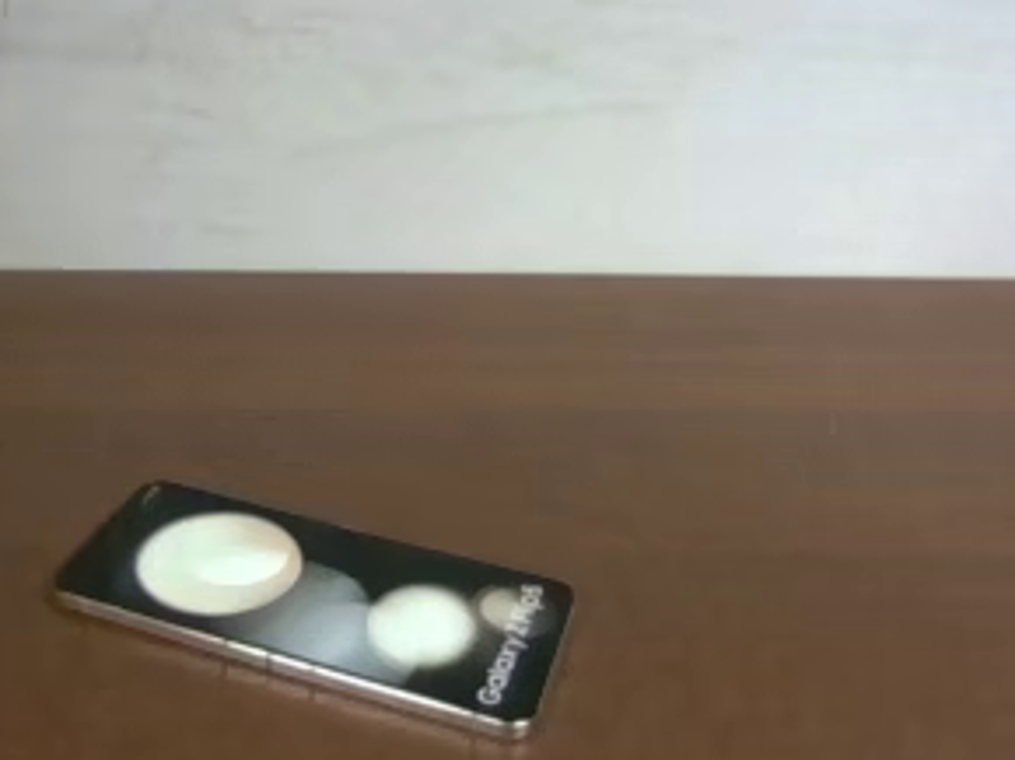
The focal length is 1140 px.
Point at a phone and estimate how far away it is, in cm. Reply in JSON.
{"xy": [393, 621], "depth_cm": 37.1}
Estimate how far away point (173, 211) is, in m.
0.605
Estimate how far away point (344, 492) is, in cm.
44.6
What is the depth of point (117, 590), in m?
0.384
